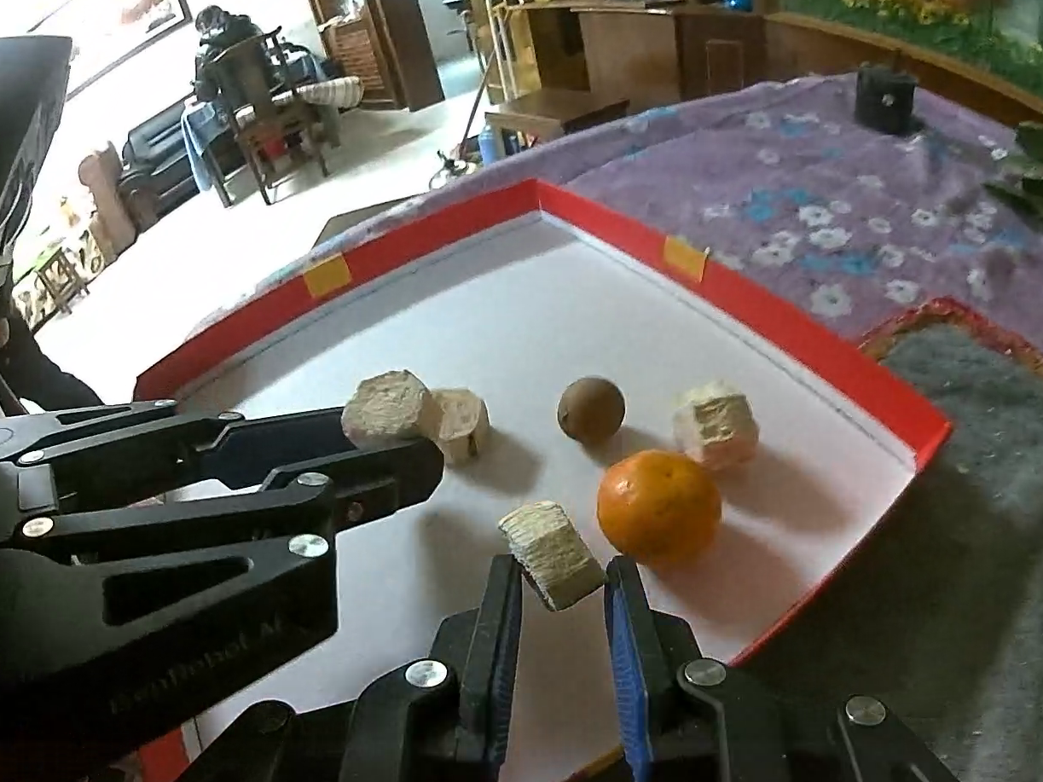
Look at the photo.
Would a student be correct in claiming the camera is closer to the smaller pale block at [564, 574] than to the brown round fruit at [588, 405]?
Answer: yes
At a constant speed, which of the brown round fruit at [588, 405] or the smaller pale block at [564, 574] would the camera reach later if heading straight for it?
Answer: the brown round fruit
